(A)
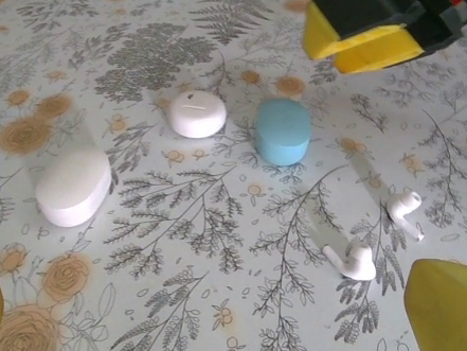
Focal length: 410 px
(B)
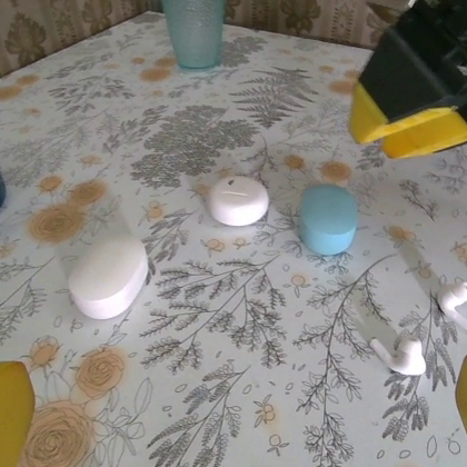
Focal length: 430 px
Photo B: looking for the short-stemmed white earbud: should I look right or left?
right
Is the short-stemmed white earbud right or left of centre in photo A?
right
